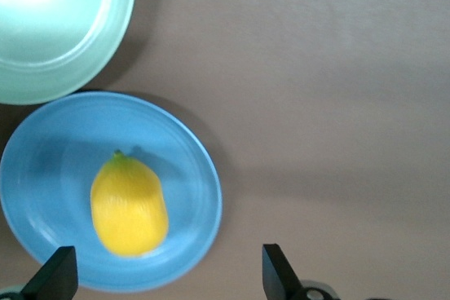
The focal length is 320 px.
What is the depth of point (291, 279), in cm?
11.6
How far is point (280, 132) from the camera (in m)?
0.275
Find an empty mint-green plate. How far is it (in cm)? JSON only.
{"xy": [26, 11], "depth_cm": 24.7}
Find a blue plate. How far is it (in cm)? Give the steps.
Position in the image: (42, 182)
Endpoints: (11, 136), (210, 246)
Span in pixels = √((210 − 11)² + (246 − 136)²) = 227 px
Actual span ≈ 19.8 cm
Distance from the camera = focal length × actual span ÷ span in pixels = 320 × 19.8 ÷ 227 = 27.9 cm
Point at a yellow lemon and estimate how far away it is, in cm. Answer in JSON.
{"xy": [129, 208], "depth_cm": 23.3}
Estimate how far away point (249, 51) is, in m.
0.255
